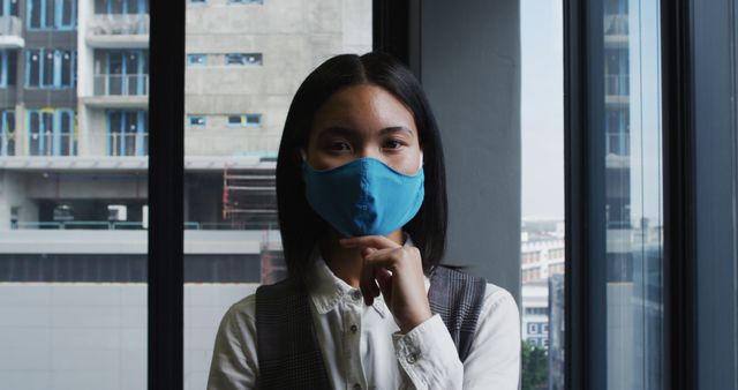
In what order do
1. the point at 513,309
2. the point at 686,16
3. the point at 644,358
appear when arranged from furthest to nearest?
the point at 644,358
the point at 686,16
the point at 513,309

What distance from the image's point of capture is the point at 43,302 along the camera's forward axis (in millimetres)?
2266

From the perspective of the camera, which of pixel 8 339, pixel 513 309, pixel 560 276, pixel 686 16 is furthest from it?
pixel 8 339

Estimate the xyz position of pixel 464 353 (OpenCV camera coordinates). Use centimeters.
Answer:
(13, 21, 91)

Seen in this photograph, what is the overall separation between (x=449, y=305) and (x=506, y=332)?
3.3 inches

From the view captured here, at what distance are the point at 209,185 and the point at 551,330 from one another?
3.76 ft

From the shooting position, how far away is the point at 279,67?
87.0 inches

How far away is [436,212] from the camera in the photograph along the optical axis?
3.39 feet

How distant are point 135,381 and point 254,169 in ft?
2.53

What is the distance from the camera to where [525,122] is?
202 centimetres

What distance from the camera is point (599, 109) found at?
1.76 meters

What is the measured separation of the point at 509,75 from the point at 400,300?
1338 millimetres

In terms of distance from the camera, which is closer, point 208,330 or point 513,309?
point 513,309

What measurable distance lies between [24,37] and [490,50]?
155 centimetres

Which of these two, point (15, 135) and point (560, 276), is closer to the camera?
point (560, 276)

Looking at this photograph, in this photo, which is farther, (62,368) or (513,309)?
(62,368)

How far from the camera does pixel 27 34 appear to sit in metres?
2.32

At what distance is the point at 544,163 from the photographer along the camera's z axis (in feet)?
6.48

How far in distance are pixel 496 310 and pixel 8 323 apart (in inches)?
76.1

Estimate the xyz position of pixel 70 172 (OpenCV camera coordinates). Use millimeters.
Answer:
(-996, -75, 2303)

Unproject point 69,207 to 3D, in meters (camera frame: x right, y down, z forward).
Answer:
(-1.00, 0.04, 2.30)

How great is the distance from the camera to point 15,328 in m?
2.27

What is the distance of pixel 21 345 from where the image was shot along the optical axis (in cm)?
227
